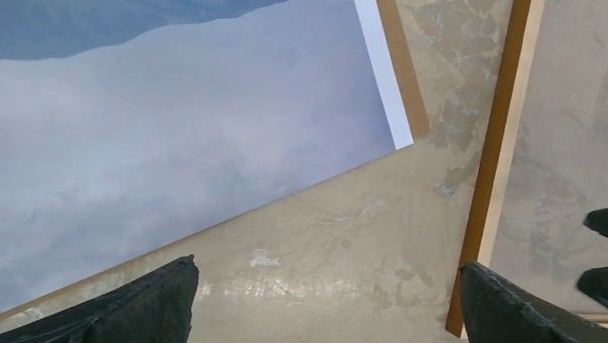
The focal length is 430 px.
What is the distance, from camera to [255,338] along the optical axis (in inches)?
11.83

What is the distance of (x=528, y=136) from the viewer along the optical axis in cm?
37.2

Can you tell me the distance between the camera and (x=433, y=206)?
342 millimetres

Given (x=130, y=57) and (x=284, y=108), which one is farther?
(x=284, y=108)

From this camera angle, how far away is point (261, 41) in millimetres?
281

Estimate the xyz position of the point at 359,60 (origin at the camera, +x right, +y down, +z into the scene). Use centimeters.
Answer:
(3.9, -7.8, 30.4)

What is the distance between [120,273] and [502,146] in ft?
0.960

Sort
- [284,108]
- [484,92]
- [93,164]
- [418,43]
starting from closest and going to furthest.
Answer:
[93,164] → [284,108] → [418,43] → [484,92]

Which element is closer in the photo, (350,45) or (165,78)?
(165,78)

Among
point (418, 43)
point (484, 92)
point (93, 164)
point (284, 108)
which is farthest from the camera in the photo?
point (484, 92)

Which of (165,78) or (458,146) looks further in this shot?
(458,146)

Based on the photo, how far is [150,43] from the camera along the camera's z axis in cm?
26.0

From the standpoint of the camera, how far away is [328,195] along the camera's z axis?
31.0 cm

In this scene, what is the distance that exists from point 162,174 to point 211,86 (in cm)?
6.1

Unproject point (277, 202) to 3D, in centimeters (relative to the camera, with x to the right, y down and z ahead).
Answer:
(-1.7, 2.2, 29.8)

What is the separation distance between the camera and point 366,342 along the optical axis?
331 millimetres

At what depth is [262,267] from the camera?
0.978 ft

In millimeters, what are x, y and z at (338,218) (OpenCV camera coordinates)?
(26, 35, 314)

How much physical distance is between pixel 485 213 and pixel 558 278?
0.144 metres

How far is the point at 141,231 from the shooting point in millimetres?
267

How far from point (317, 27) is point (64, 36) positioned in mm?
145

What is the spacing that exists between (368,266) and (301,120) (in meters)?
0.123

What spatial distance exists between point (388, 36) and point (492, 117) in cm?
11.8
